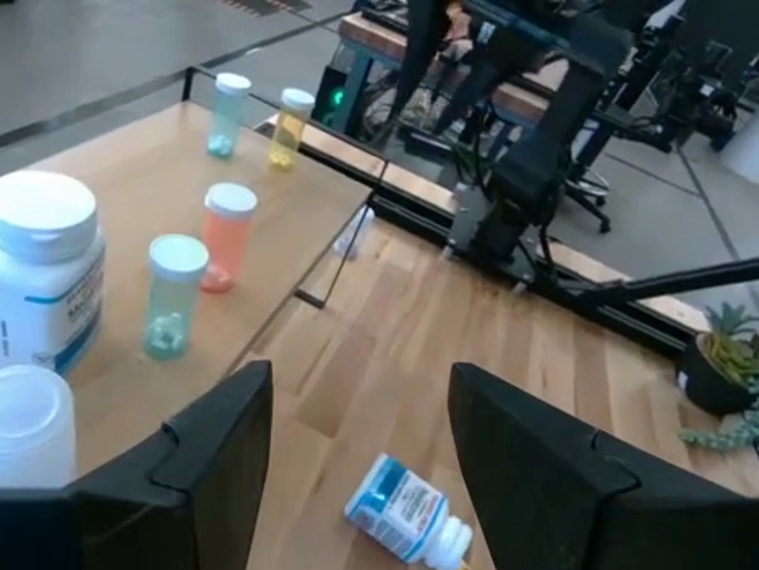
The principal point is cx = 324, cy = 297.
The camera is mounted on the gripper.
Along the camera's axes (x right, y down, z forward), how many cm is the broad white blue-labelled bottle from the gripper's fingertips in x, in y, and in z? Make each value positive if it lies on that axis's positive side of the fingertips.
[-11.8, -3.0, 9.0]
